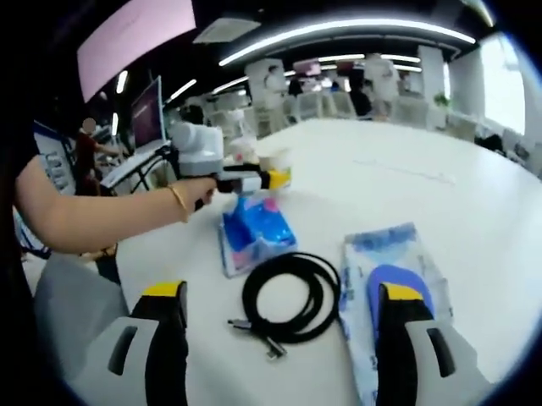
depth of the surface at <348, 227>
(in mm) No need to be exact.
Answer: Somewhere near 257 millimeters.
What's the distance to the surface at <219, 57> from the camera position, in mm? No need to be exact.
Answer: About 3569 millimeters.
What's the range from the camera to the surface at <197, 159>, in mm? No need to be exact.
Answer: Roughly 217 millimeters from the viewpoint.
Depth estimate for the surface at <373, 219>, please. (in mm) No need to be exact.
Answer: The depth is 257 millimeters.
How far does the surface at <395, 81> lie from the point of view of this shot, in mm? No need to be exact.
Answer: Looks like 1518 millimeters.
